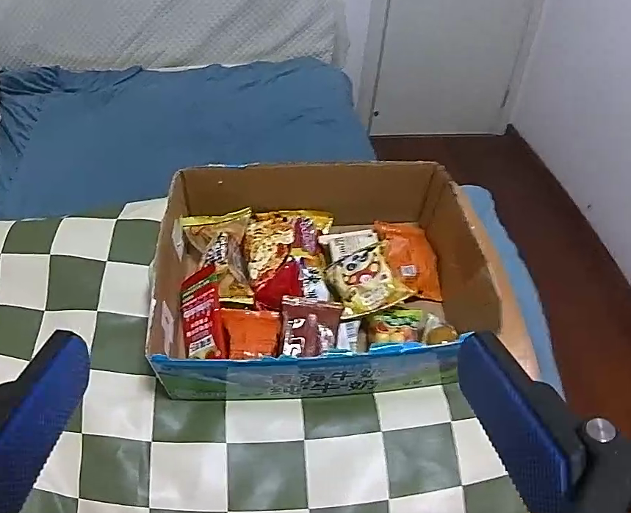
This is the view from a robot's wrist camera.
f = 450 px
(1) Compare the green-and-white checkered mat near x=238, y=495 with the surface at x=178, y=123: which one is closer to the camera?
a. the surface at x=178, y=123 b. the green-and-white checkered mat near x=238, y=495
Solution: b
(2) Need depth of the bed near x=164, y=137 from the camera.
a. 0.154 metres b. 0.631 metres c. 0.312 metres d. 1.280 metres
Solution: d
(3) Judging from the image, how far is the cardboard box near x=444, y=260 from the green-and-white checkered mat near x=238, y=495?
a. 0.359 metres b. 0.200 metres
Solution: a
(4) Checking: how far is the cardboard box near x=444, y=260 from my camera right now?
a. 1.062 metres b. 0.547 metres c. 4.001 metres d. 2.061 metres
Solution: b
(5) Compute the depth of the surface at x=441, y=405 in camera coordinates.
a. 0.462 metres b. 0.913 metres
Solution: a
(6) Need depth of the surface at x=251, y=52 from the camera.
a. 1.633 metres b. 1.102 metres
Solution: a
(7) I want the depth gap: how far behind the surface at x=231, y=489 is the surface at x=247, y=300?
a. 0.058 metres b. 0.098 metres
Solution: b
